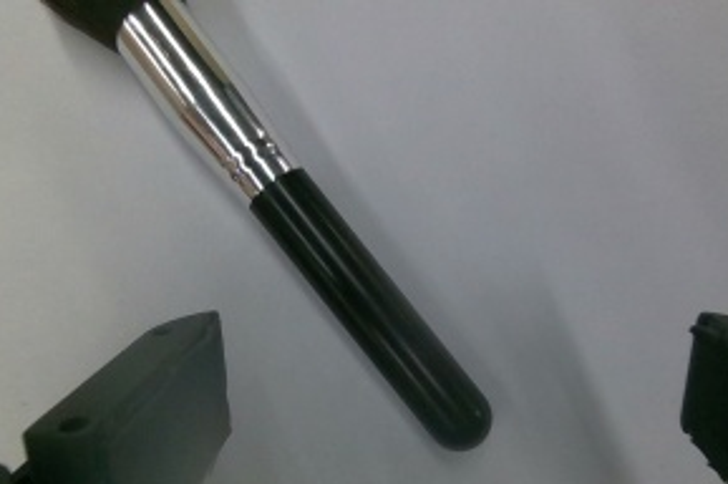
Tell me the width of the handle located at (358, 291) in the real world.
I'd say 1.5 centimeters.
How long is the handle located at (358, 291) in reality?
around 7.9 centimeters
What's the spatial distance between the handle located at (358, 291) and the makeup brush located at (147, 31)?
I get 7.8 centimeters.
